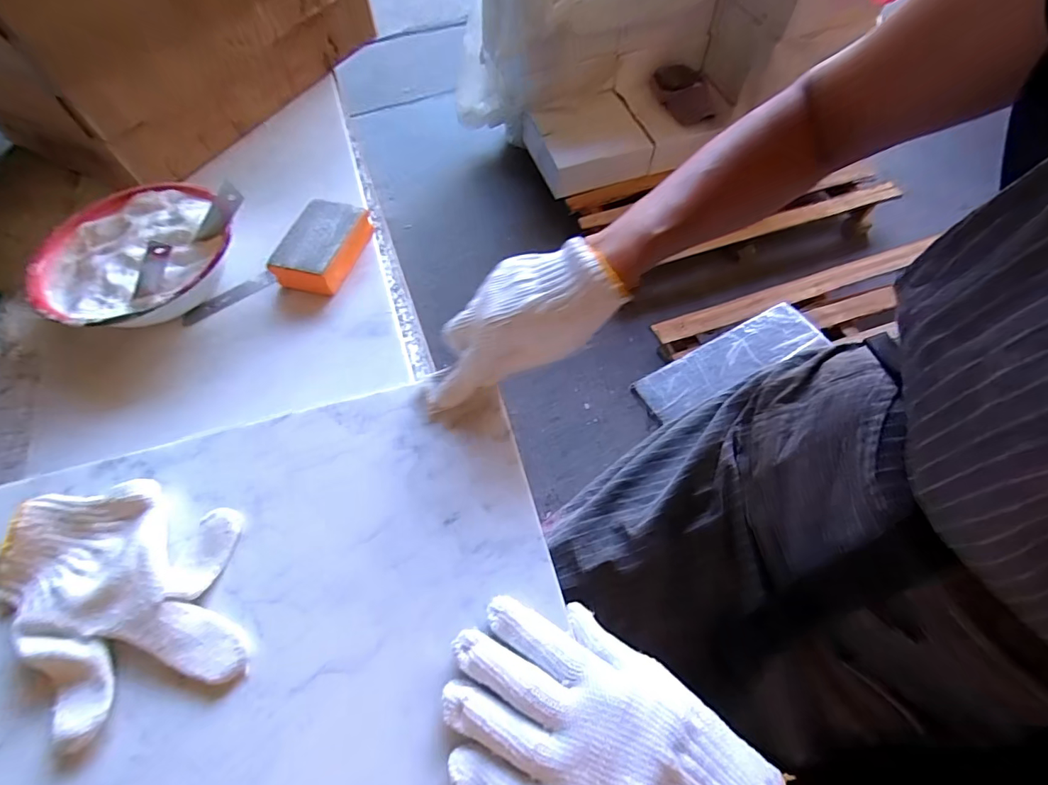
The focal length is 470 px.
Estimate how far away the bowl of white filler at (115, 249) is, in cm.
43.6
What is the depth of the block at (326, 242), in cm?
45.1
